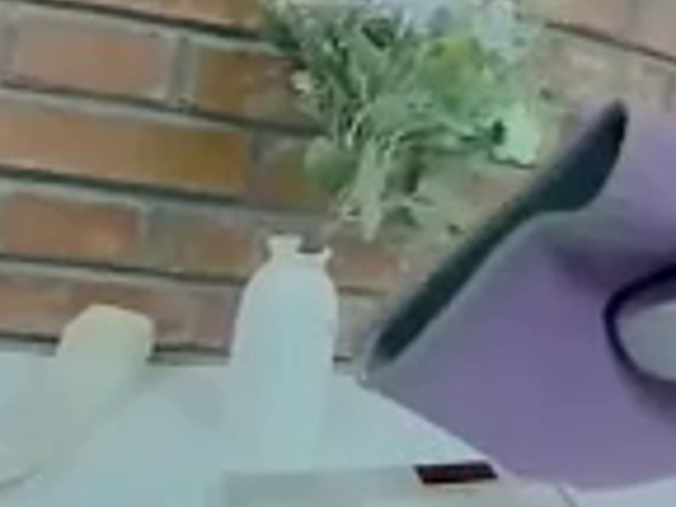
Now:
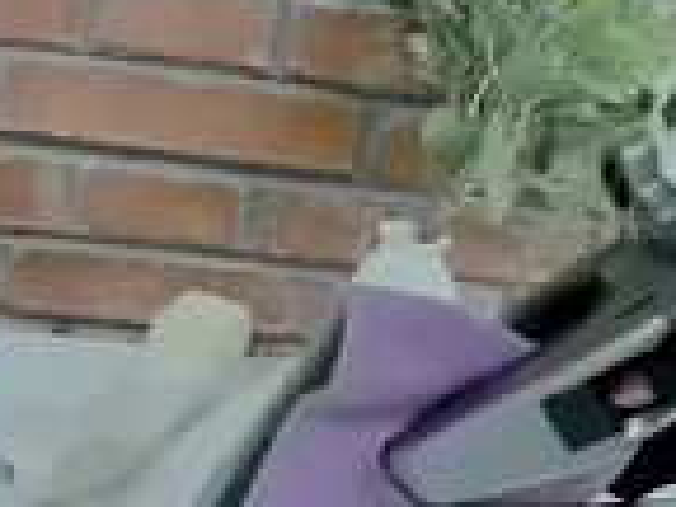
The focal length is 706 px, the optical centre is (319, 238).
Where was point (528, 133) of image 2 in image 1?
[396, 161]
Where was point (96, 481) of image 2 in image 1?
[22, 486]
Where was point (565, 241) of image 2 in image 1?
[431, 254]
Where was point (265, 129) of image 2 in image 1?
[164, 155]
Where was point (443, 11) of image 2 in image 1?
[324, 53]
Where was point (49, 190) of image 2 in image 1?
out of view
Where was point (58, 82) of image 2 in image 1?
out of view
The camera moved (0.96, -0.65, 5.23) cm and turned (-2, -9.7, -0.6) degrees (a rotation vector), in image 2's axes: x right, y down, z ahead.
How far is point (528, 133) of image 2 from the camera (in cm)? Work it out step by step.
In image 1: (396, 161)
Lens distortion: small
Corrected for the turn = (396, 161) rotated by (2, 9.7, 0.6) degrees = (522, 134)
Disparity in x = 522 - 528 = -6 px, too small to triangulate
Estimated depth ≈ 34.9 cm
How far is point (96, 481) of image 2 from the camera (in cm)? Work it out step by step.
In image 1: (22, 486)
Lens distortion: too large to triangulate
Estimated depth ≈ 29.8 cm
